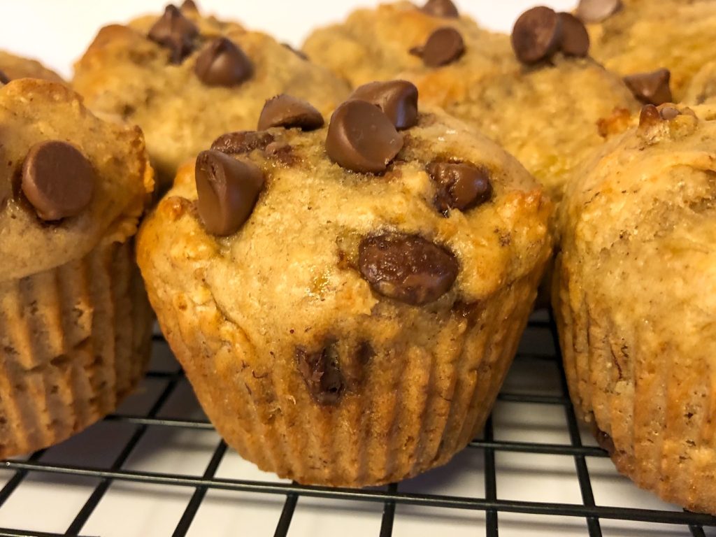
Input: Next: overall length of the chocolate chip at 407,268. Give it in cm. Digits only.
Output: 1.4
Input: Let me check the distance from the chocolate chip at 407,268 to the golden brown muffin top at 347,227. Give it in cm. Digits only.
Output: 1.3
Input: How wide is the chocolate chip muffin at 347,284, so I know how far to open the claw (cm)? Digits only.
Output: 6.2
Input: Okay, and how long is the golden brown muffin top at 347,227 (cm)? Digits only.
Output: 6.3
